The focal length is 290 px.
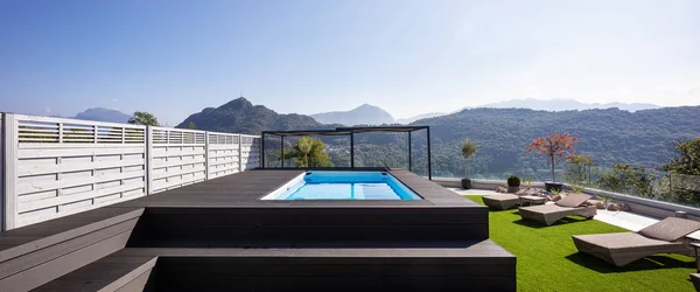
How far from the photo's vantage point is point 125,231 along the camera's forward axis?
3.30m

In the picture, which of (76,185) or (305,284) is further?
(76,185)

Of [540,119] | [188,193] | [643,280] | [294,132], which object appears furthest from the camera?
[540,119]

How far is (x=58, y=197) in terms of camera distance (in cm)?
323

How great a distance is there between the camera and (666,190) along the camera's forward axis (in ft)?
23.4

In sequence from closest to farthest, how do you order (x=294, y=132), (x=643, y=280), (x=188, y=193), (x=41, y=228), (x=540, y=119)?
(x=41, y=228)
(x=643, y=280)
(x=188, y=193)
(x=294, y=132)
(x=540, y=119)

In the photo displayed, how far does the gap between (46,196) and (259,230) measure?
228cm

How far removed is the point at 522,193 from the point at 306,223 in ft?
26.8

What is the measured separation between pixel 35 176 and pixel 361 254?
3.50 meters

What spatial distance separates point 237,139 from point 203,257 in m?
6.62

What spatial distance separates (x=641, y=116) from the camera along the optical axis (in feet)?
111

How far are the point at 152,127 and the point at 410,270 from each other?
4841 millimetres

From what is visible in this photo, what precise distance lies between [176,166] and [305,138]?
7573mm

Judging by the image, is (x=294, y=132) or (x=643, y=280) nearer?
(x=643, y=280)

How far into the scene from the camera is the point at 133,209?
361 centimetres

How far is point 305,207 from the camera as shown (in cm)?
368

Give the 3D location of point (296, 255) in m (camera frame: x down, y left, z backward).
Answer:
(1.14, 0.55, -2.98)

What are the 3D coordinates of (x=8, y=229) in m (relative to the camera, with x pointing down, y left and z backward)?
(0.80, 3.26, -2.74)

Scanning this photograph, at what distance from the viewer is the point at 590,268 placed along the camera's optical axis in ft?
12.1

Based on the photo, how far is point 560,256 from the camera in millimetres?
4133

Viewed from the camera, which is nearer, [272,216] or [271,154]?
[272,216]

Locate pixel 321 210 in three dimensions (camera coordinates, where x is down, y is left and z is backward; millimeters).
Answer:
(825, 364, -3646)

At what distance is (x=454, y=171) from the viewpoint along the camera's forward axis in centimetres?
1339
